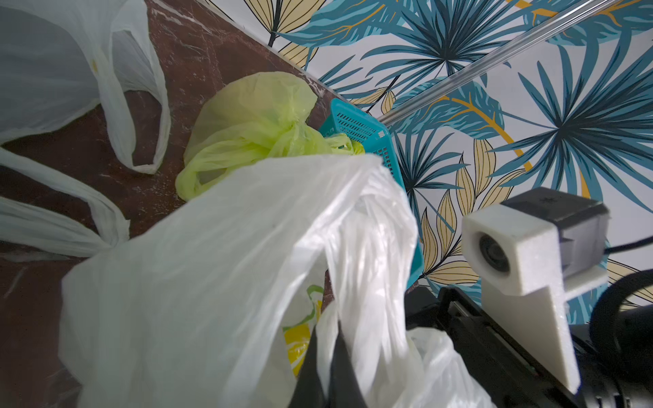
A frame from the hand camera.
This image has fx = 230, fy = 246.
Input: Measure how much further back point <489, 146> is relative to point <283, 60>. Round it.
Output: 21 cm
Input: please estimate depth for point <199, 37>
Round it.
Output: 35 cm
Input: How far from the camera would you say point <372, 141> is? Round it.
Output: 61 cm
Input: For point <525, 138> and point <378, 34>, which is farther from the camera?
Output: point <525, 138>
Input: Tell me the distance from the viewpoint to point <94, 65>. Round it.
Output: 21 cm
Input: Estimate the real-world distance between point <372, 141> and point <378, 34>. Round it.
Output: 24 cm
